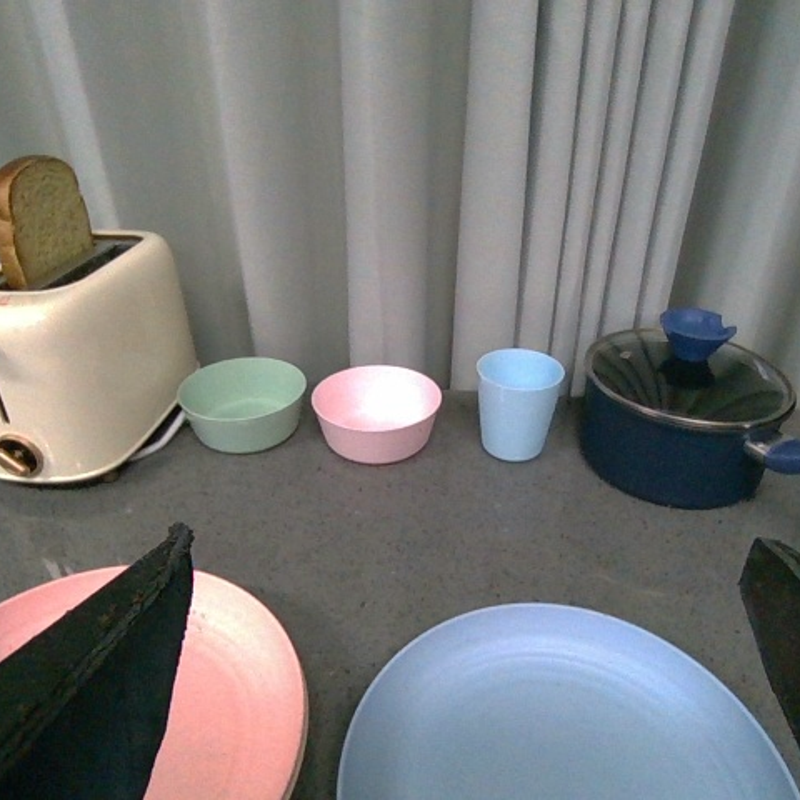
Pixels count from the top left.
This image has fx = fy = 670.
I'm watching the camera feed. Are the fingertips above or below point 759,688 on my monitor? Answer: In the camera image, the fingertips are above point 759,688.
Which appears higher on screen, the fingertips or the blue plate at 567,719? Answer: The fingertips are higher in the photo.
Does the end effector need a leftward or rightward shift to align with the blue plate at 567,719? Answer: I'd say right.
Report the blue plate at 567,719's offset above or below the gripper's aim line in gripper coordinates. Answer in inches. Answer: Shift 10.7 inches down.
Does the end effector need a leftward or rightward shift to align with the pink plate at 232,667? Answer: I'd say left.
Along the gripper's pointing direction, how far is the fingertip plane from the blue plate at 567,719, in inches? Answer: Around 6.4 inches forward.
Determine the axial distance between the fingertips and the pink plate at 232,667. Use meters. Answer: 0.187 meters forward.
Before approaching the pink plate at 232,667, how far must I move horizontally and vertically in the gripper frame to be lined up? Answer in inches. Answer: You'd move 4.5 inches left and 10.3 inches down.
